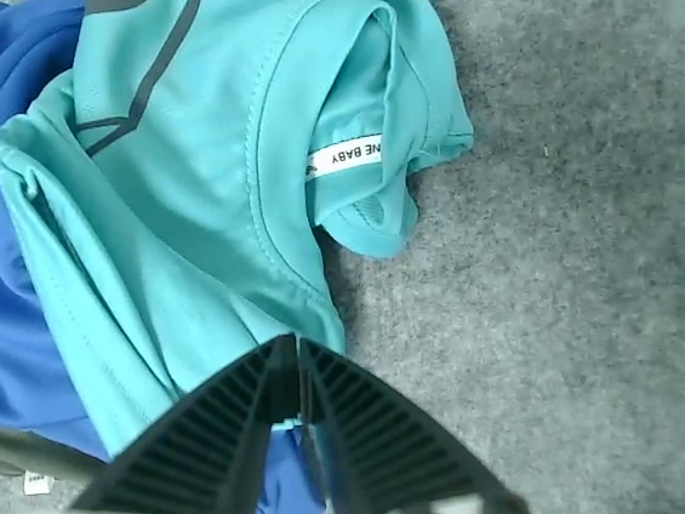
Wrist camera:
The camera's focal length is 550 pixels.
Less than 26 centimetres from the camera: is that where the teal shirt at pixel (222, 183) is? (Y/N)

Y

Where along the depth axis is the spot at (159, 119), counting from the camera? Spell it out.

Eighteen centimetres

which of the spot at (150, 163) and the spot at (631, 143) does the camera see from farther away

The spot at (631, 143)

Is the spot at (5, 103) more distant from the camera than 8 centimetres? (Y/N)

Y

